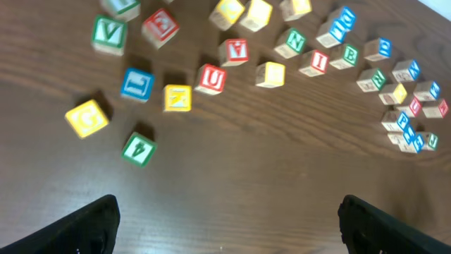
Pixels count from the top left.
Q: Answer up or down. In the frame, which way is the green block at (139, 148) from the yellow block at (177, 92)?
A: down
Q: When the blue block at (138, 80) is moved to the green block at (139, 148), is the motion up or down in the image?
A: down
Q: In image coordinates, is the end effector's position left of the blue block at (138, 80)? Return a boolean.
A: false
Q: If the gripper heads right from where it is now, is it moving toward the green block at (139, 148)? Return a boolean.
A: false
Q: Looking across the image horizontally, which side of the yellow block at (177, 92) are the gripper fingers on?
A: right
